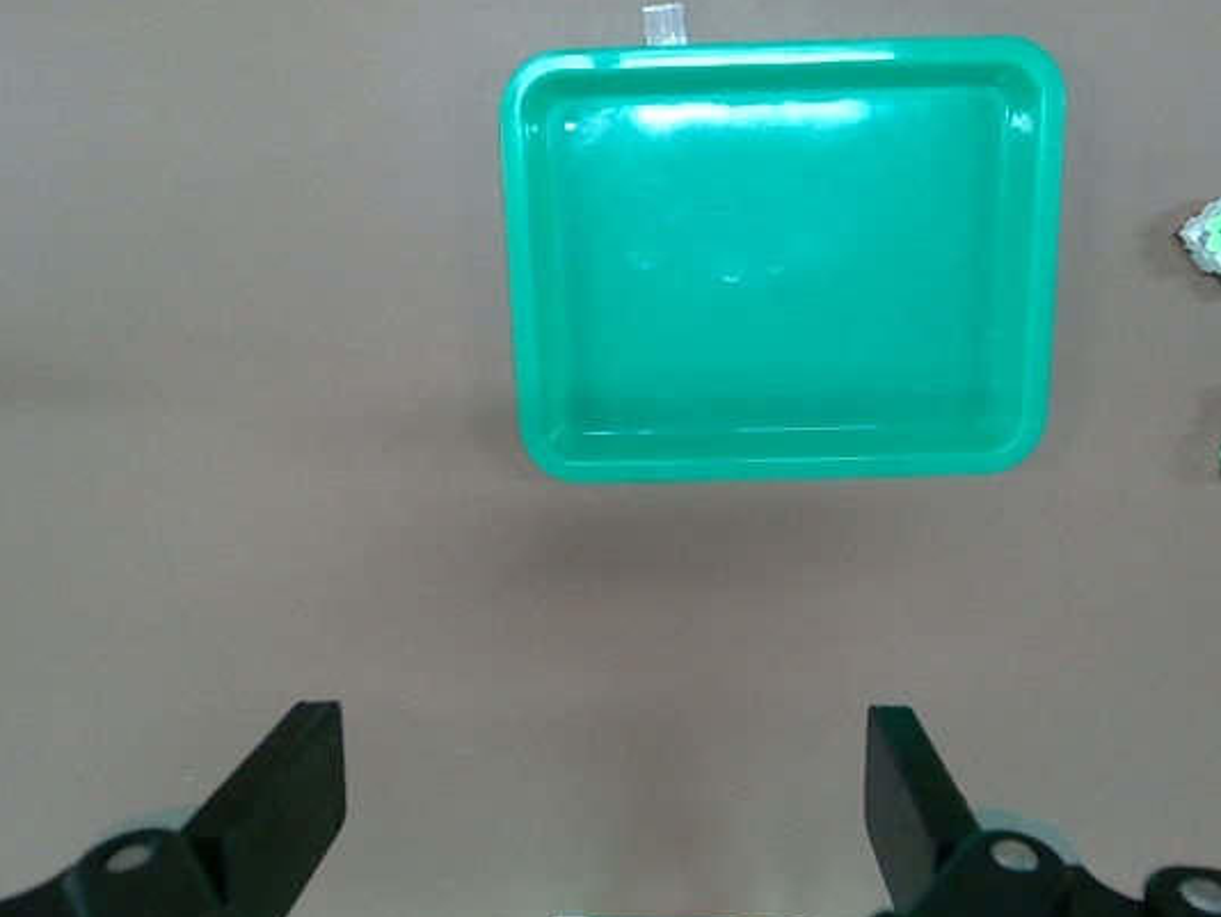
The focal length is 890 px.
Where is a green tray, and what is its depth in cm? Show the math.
Position in the image: (783, 254)
Opposite edges: (508, 244), (1057, 244)
Apparent size = 1057 - 508 = 549 px
Physical size ≈ 33.2 cm
Depth = focal length * physical size / apparent size = 890 * 33.2 / 549 = 53.8 cm
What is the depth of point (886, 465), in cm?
56.3
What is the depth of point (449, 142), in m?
0.554
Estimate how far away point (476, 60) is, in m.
0.543
